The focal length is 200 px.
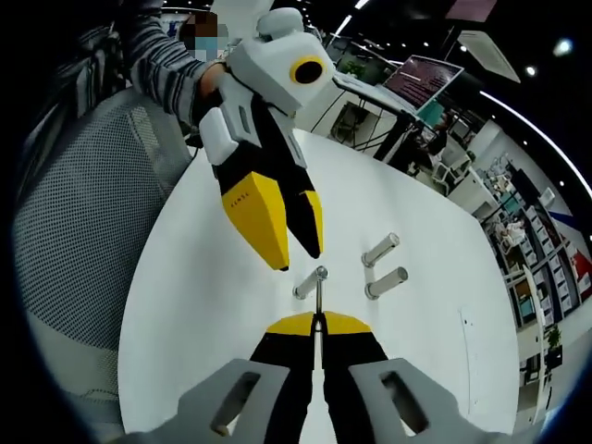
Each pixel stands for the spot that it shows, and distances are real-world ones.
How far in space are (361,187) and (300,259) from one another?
0.238 m

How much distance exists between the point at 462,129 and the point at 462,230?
605.6 cm

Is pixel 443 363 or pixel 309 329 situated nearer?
pixel 309 329

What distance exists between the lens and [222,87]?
0.090 m

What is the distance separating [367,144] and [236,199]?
82.80 inches

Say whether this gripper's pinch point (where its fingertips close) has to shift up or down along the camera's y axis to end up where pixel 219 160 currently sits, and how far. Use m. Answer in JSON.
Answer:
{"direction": "up", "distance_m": 0.097}

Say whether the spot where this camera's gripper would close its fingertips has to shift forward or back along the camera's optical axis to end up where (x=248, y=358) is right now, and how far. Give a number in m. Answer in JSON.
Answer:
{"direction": "forward", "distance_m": 0.028}

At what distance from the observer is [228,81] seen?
0.095 m

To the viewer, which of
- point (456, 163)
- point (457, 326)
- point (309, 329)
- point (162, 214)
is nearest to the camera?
point (309, 329)

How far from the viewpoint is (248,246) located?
0.752 ft

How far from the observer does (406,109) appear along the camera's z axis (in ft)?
1.447

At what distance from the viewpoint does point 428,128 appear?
1305 mm

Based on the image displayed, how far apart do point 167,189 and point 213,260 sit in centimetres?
15.4

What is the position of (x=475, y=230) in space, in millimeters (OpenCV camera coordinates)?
(748, 20, 638)

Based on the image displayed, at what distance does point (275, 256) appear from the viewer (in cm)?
10.6

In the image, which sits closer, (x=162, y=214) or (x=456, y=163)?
(x=162, y=214)

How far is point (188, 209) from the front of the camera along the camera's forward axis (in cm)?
22.5

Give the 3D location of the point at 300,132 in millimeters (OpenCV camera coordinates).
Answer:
(-20, -237, 458)

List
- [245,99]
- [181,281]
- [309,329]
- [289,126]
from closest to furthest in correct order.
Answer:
1. [309,329]
2. [245,99]
3. [289,126]
4. [181,281]

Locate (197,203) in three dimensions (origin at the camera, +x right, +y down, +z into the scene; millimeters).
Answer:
(-150, -32, 236)

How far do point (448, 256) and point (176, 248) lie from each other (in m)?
0.549

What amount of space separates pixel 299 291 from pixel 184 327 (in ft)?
0.432

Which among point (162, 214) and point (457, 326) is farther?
point (457, 326)

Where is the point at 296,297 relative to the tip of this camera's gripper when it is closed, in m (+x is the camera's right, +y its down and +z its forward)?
(-0.017, 0.020, 0.089)

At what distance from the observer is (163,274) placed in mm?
166

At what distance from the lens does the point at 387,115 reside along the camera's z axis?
5.299 ft

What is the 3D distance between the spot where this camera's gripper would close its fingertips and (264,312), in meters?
0.087
